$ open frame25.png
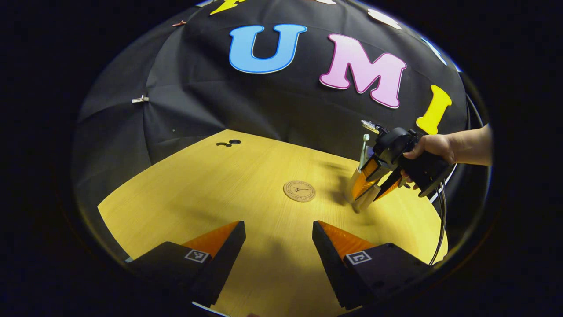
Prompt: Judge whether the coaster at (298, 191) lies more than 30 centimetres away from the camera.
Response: Yes.

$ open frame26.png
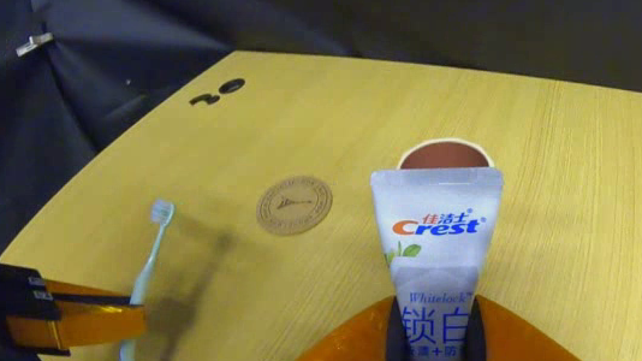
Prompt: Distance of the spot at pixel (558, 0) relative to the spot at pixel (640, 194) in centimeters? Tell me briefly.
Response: roughly 28.8 centimetres

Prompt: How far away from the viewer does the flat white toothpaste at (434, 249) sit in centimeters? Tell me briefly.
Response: Looks like 13.1 centimetres.

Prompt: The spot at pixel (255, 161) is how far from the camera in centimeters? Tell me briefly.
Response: Estimated at 52.9 centimetres.

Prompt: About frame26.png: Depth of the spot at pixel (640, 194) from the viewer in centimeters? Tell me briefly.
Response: 29.7 centimetres, roughly.

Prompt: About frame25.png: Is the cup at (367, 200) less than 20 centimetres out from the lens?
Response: No.

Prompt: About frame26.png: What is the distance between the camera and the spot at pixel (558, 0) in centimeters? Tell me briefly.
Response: Its depth is about 35.8 centimetres.

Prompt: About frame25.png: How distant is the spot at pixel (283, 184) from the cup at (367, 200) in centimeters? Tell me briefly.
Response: Approximately 22.9 centimetres.

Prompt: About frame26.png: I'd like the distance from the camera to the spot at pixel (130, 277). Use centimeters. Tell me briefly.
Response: It's roughly 42.7 centimetres from the lens.

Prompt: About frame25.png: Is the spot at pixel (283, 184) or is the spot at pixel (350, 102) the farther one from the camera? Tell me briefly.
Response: The spot at pixel (350, 102) is further away.

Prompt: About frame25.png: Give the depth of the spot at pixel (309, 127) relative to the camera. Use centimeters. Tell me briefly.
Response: Its depth is about 59.8 centimetres.

